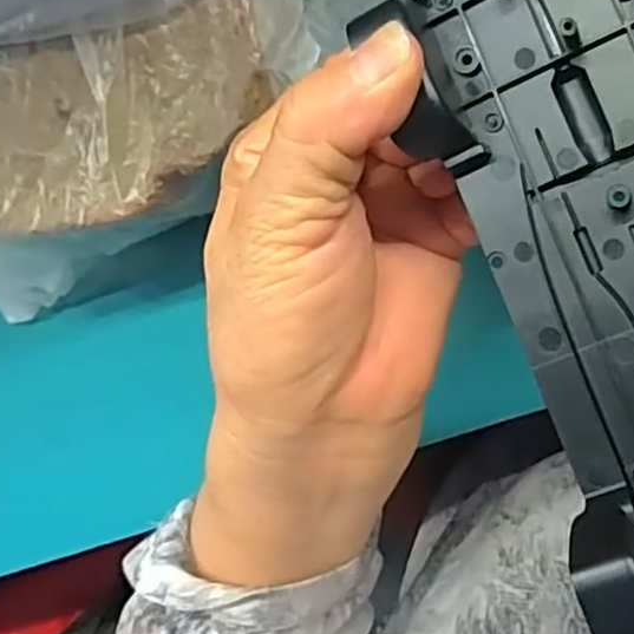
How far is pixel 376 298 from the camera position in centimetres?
19.6

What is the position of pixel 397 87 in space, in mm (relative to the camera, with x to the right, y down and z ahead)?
(17, -48, 153)

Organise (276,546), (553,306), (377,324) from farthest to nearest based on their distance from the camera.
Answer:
1. (276,546)
2. (377,324)
3. (553,306)

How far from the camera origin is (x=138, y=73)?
241 mm

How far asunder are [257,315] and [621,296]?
3.31 inches

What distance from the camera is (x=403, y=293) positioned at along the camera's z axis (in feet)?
0.654

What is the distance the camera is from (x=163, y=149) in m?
0.242

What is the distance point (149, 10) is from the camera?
0.232 meters

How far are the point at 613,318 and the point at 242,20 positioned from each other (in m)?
0.144

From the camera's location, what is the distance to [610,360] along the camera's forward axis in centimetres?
16.2

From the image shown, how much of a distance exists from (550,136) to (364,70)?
0.153 ft

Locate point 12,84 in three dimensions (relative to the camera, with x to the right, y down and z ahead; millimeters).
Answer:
(-91, -73, 251)

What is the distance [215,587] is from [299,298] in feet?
0.381

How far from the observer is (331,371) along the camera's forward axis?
187 mm

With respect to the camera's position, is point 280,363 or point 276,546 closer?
point 280,363

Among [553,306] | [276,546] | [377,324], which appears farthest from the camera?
[276,546]

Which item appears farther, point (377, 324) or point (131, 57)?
point (131, 57)

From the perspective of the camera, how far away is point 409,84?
0.503 ft

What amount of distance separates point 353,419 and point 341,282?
0.136 ft

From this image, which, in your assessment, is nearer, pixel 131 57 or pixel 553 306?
pixel 553 306

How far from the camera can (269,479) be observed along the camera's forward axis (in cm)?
21.4

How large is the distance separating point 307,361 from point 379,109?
63 millimetres

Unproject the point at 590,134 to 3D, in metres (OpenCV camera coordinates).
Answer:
(0.063, -0.043, 0.161)
